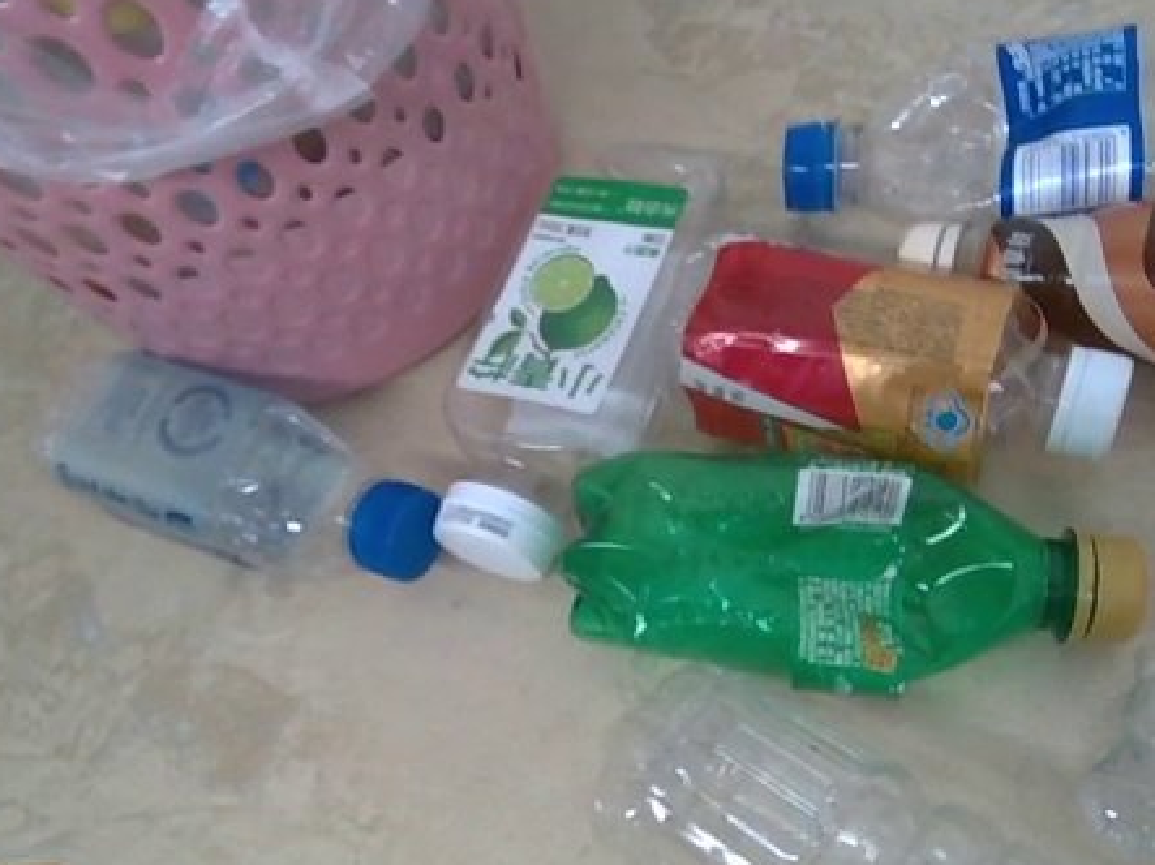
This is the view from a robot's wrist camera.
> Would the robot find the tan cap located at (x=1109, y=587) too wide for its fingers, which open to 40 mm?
No
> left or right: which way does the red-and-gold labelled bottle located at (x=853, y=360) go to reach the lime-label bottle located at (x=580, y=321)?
left
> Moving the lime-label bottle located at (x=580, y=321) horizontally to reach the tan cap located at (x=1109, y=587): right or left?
right
